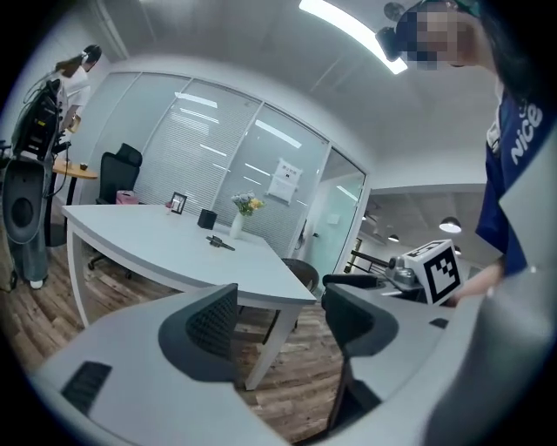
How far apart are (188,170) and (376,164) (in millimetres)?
3050

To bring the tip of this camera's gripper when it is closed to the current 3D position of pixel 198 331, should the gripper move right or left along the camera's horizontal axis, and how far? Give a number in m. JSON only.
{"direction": "left", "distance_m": 0.047}

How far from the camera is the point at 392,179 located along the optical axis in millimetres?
1731

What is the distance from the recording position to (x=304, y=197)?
1.70 metres

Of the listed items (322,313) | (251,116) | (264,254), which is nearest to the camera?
(264,254)

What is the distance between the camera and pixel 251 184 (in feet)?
4.84

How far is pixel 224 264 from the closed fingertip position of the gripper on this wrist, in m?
0.41

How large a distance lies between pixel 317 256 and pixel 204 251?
2.21 metres

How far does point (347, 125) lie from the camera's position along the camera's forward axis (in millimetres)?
1809

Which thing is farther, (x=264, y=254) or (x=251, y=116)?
(x=251, y=116)

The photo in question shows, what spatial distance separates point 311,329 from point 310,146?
2.28 metres

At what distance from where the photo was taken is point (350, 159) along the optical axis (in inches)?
74.17

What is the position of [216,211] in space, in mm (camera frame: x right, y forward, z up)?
(-722, 1390, 130)

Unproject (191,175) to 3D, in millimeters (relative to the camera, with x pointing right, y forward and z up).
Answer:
(-991, 1250, 525)

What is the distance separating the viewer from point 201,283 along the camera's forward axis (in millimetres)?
301

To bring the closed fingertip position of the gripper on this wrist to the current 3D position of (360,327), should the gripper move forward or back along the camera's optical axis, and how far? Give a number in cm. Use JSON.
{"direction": "back", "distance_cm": 6.1}

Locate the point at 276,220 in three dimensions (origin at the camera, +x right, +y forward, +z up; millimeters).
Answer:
(-51, 1614, 24)

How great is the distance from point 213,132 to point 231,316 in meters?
1.79

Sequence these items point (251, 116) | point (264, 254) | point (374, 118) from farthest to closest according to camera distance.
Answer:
point (374, 118)
point (251, 116)
point (264, 254)

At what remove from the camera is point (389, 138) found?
193.1cm

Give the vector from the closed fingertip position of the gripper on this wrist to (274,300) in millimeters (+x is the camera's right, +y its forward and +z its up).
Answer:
(-26, 266, -192)

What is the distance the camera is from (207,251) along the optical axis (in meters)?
0.49

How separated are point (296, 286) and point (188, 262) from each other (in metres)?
0.40

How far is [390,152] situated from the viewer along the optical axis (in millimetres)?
1866

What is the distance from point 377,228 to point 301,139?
4497 millimetres

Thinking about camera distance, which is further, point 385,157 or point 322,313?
point 385,157

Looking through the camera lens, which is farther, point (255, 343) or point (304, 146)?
point (304, 146)
